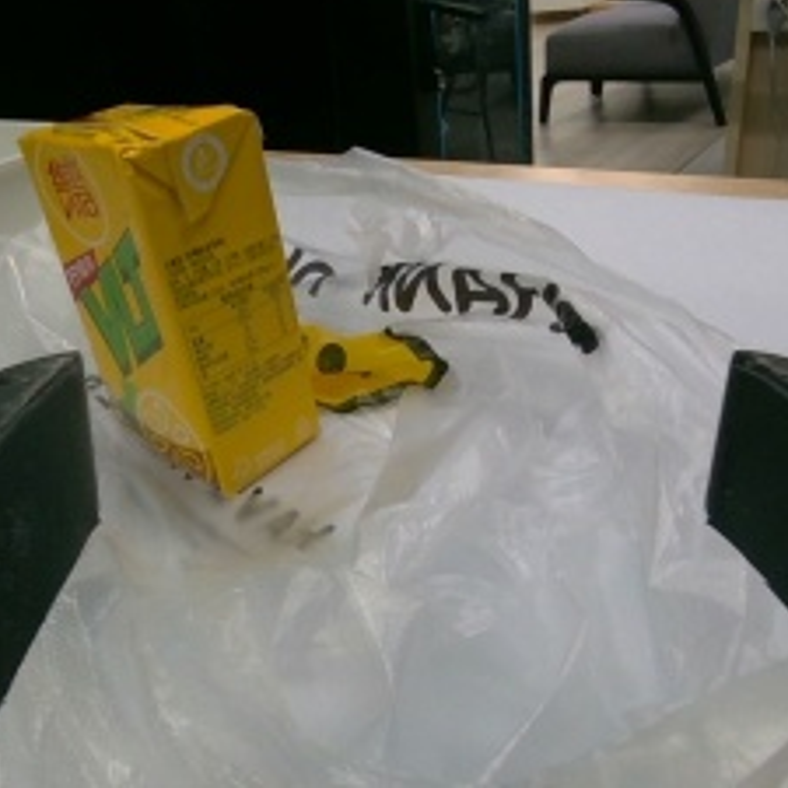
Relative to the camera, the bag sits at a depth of 18.5 cm.
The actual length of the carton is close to 11.6 cm.
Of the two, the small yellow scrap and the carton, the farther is the small yellow scrap.
